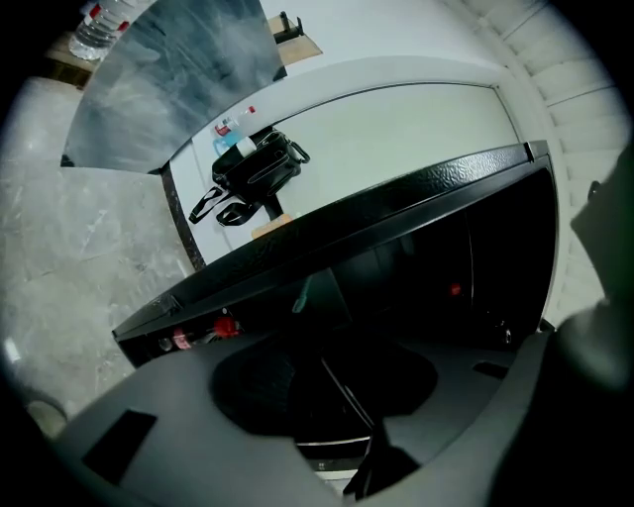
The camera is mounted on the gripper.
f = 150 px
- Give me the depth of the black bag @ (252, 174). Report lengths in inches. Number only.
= 19.2
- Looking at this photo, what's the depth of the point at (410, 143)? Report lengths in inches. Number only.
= 24.2
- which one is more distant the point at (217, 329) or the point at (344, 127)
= point at (344, 127)
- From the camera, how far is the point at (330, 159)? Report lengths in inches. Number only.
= 26.4
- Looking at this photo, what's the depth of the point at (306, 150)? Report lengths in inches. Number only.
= 26.4
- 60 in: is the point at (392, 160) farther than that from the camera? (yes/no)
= no
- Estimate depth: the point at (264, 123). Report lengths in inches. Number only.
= 24.8
